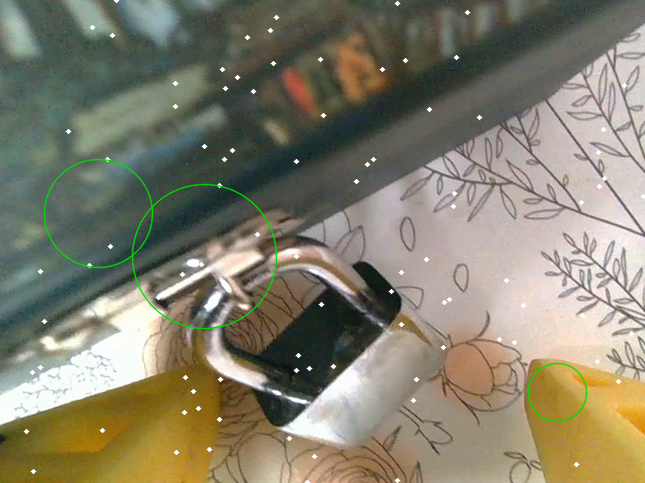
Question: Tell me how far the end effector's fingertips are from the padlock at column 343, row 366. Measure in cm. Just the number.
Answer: 1.8

